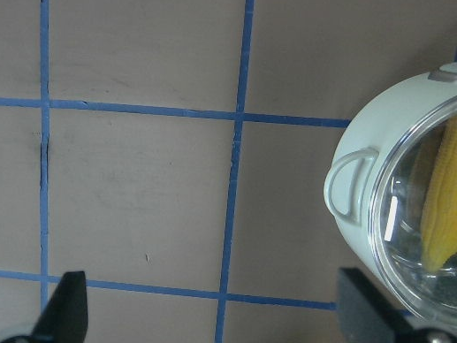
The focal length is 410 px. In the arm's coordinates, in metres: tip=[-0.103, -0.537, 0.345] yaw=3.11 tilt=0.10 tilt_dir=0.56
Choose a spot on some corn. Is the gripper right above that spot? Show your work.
Corn: pixel (437, 225)
Where the gripper would land: (211, 133)
Offset right in the picture ~ 0.236 m
Offset up in the picture ~ -0.085 m
Picture right, in the arm's axes = (cos(yaw), sin(yaw)) = (cos(3.11), sin(3.11)) = (-1.000, 0.032)
Picture up, in the arm's axes = (-sin(yaw), cos(yaw)) = (-0.032, -1.000)
Move = offset right * picture right + offset up * picture up = 0.236 * (-1.000, 0.032) + (-0.085) * (-0.032, -1.000) = (-0.233, 0.093) m
Goal = tip + move = (-0.103, -0.537) + (-0.233, 0.093) = (-0.336, -0.444) m
Length of the move = sqrt((-0.233)**2 + 0.093**2) = 0.251 m
Lined up (within 0.02 m)? 0.251 >= 0.02, so no
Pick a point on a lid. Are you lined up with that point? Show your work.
Lid: pixel (413, 224)
Where the gripper would land: (211, 133)
Offset right in the picture ~ 0.219 m
Offset up in the picture ~ -0.089 m
Picture right, in the arm's axes = (cos(yaw), sin(yaw)) = (cos(3.11), sin(3.11)) = (-1.000, 0.032)
Picture up, in the arm's axes = (-sin(yaw), cos(yaw)) = (-0.032, -1.000)
Move = offset right * picture right + offset up * picture up = 0.219 * (-1.000, 0.032) + (-0.089) * (-0.032, -1.000) = (-0.216, 0.096) m
Goal = tip + move = (-0.103, -0.537) + (-0.216, 0.096) = (-0.319, -0.441) m
Length of the move = sqrt((-0.216)**2 + 0.096**2) = 0.236 m
Lined up (within 0.02 m)? 0.236 >= 0.02, so no
